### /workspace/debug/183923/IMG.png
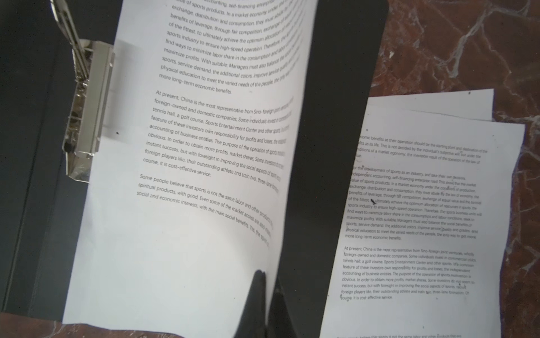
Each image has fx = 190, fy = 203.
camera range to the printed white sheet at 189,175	0.16 metres.
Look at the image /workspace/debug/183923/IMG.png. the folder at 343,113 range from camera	0.17 metres.
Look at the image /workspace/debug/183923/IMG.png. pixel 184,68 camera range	0.15 metres.
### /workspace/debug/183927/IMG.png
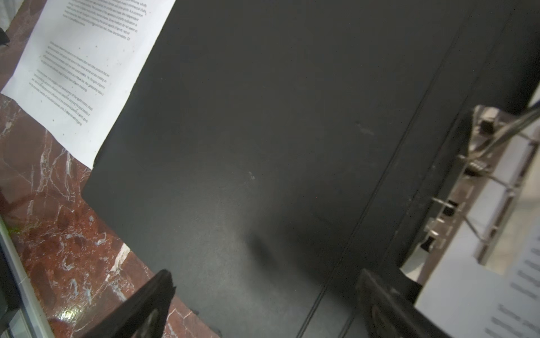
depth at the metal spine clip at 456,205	0.10 metres.
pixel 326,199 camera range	0.13 metres.
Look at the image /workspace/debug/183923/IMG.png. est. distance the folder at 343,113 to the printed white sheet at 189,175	0.14 metres.
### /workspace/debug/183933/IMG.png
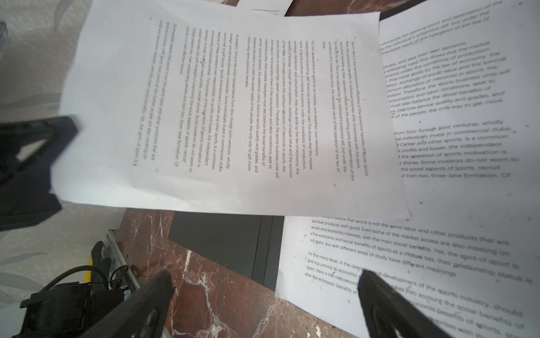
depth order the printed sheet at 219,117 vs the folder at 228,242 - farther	The folder.
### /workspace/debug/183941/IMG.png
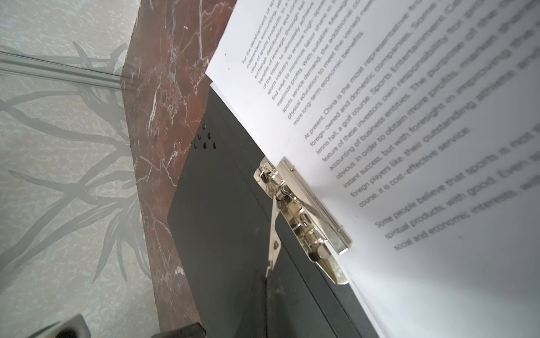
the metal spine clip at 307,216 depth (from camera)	0.13 metres.
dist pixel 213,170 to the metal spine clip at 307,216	0.13 metres.
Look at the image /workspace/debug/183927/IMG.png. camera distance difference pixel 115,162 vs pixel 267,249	0.05 metres.
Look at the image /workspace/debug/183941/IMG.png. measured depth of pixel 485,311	0.08 metres.
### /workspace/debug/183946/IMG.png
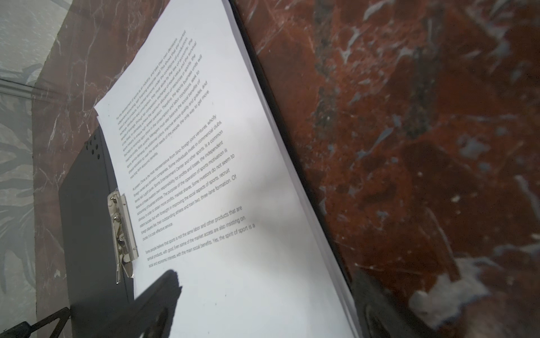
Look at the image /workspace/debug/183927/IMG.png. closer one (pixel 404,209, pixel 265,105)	Pixel 404,209.
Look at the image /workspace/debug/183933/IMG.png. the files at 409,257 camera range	0.15 metres.
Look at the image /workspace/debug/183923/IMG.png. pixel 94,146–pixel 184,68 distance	0.08 metres.
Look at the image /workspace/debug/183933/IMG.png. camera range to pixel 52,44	0.50 metres.
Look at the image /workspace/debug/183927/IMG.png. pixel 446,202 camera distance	0.10 metres.
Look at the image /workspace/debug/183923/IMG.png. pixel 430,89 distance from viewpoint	0.19 metres.
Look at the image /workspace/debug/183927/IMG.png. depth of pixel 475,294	0.10 metres.
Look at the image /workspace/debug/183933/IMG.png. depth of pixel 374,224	0.18 metres.
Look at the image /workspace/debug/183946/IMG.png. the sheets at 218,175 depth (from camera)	0.14 metres.
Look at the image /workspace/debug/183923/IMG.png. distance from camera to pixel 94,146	0.13 metres.
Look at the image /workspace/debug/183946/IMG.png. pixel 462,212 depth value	0.08 metres.
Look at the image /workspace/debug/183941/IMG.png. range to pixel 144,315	0.54 metres.
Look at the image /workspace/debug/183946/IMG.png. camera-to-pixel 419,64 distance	0.08 metres.
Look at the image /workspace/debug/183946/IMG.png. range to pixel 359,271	0.09 metres.
